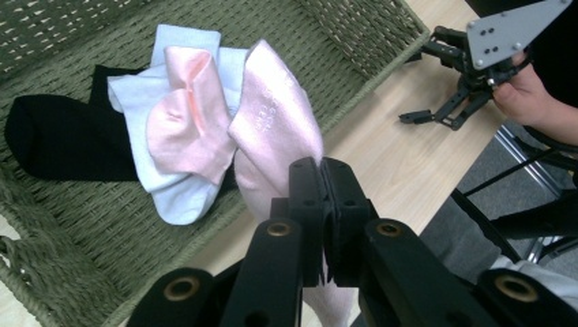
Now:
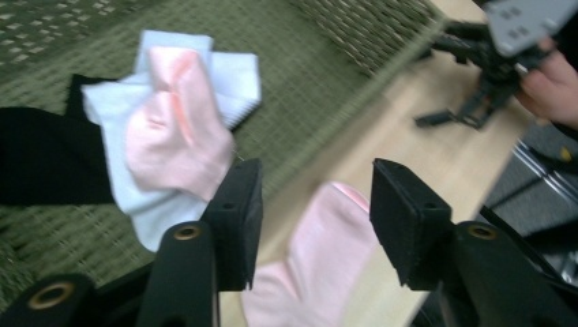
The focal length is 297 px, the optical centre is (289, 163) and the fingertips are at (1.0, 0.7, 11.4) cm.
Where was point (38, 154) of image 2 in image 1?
[69, 137]
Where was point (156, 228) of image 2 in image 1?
[171, 204]
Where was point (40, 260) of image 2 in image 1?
[75, 226]
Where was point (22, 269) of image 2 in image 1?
[63, 233]
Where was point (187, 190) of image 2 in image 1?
[199, 174]
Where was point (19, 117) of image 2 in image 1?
[51, 104]
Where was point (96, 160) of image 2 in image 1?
[119, 144]
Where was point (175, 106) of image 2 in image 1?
[190, 101]
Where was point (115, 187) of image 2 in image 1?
[138, 169]
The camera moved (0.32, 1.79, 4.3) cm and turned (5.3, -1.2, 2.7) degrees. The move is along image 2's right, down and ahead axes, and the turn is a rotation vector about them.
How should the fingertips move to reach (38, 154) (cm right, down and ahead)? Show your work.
Match in image 1: (69, 137)
Lens distortion: small
Without the rotation = (69, 137) rotated by (-5.3, 1.2, -2.7) degrees = (79, 175)
Parallax in x = 79 - 38 = 41 px
Pixels from centre = 79 - 289 = -210 px
Depth = (focal length * move right - pixels from centre * move ahead) / parallax = (297 * 0.32 - (-210) * 4.3) / 41 = (95.04 - (-903)) / 41 = 998.04 / 41 = 24.3 cm
Right of the camera ≈ -20.7 cm
Down from the camera ≈ -0.8 cm
From the fingertips = (right, down, depth) - fingertips = (-20.7, -0.8, 24.3) - (1.0, 0.7, 11.4) = (-21.7, -1.5, 12.9) cm
Between the fingers? no
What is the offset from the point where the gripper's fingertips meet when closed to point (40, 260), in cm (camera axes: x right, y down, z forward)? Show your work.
Match in image 1: (75, 226)
Lens distortion: small
Without the rotation = (75, 226) rotated by (-5.3, 1.2, -2.7) degrees = (83, 264)
Parallax in x = 83 - 40 = 43 px
Pixels from centre = 83 - 289 = -206 px
Depth = (focal length * move right - pixels from centre * move ahead) / parallax = (297 * 0.32 - (-206) * 4.3) / 43 = (95.04 - (-885.8)) / 43 = 980.84 / 43 = 22.8 cm
Right of the camera ≈ -19.3 cm
Down from the camera ≈ 7.6 cm
From the fingertips = (right, down, depth) - fingertips = (-19.3, 7.6, 22.8) - (1.0, 0.7, 11.4) = (-20.3, 6.9, 11.4) cm
Between the fingers? no
